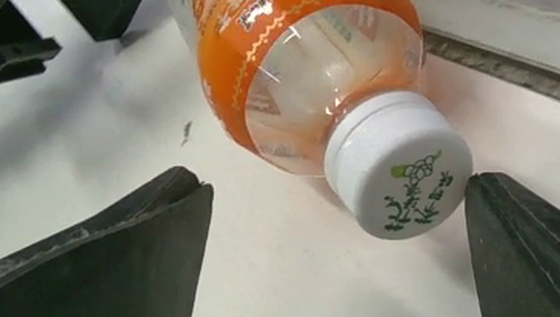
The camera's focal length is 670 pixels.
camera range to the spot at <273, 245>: 8.4 inches
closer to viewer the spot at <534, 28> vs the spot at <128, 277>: the spot at <128, 277>
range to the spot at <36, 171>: 14.1 inches
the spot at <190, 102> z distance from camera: 11.6 inches
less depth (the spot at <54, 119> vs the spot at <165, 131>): the spot at <165, 131>
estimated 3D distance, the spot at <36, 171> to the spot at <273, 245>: 7.6 inches
